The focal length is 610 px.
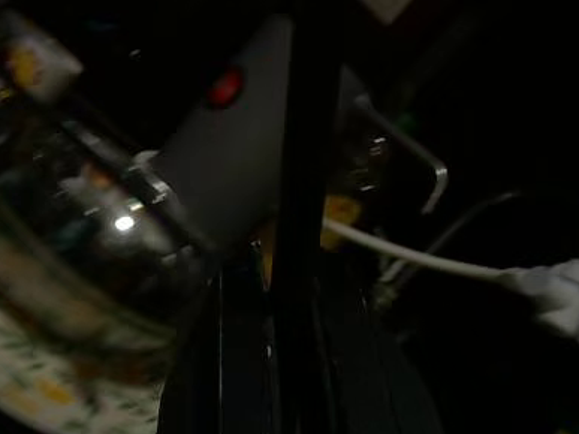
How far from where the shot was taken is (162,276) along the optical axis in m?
0.31

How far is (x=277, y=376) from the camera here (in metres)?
0.08

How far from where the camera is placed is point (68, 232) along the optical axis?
0.29m

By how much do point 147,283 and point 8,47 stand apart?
0.28 meters

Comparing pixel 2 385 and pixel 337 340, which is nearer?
pixel 337 340

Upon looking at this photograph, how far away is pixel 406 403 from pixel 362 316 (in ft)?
0.05

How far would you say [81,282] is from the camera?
0.954 feet

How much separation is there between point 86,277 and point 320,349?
235 millimetres

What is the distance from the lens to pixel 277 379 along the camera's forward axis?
0.08 meters

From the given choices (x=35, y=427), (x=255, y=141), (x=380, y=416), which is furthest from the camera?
(x=255, y=141)

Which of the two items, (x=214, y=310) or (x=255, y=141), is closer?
(x=214, y=310)

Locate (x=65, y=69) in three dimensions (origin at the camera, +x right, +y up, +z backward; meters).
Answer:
(-0.187, 0.123, -0.490)

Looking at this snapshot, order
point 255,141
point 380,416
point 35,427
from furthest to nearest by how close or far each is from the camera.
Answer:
point 255,141 > point 35,427 > point 380,416

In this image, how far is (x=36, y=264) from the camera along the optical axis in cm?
28.7

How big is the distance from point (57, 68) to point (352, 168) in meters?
0.29

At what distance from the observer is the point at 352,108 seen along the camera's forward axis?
0.54 m

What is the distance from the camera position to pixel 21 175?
294mm

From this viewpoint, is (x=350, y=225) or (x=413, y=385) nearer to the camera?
(x=413, y=385)

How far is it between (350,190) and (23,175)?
37.4cm

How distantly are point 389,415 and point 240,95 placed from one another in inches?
18.67

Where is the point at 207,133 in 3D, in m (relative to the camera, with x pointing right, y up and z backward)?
(-0.073, 0.074, -0.533)

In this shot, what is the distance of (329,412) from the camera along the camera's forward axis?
7.3cm

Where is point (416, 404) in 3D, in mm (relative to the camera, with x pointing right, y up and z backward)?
(14, -22, -75)
